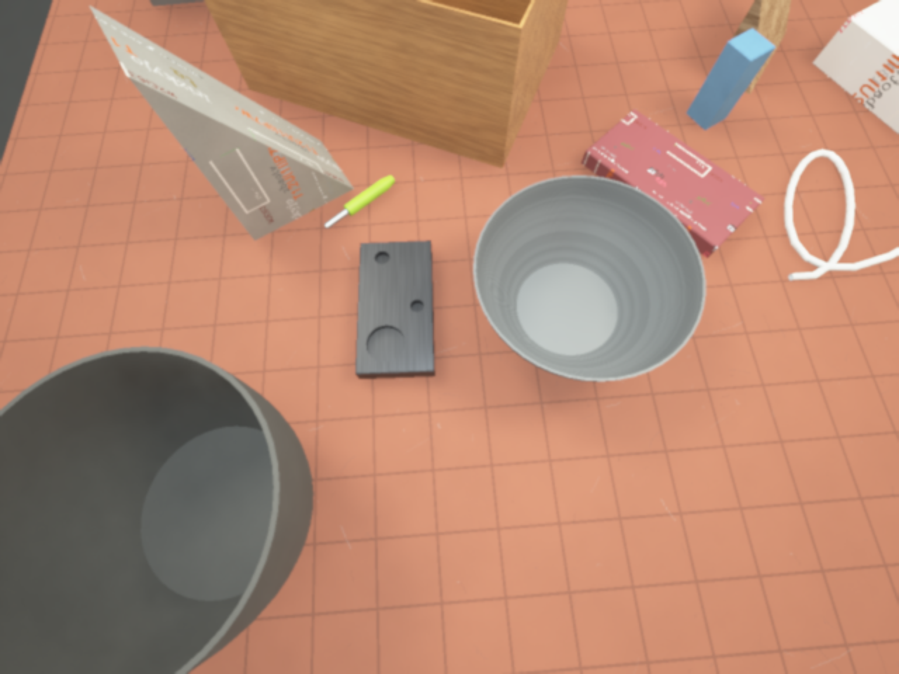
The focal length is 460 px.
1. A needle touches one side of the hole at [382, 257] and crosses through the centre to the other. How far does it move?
1 cm.
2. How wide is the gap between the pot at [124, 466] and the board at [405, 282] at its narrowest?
4 cm.
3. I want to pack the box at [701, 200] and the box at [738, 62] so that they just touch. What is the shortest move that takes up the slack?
3 cm.
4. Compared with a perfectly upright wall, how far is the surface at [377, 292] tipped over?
90°.
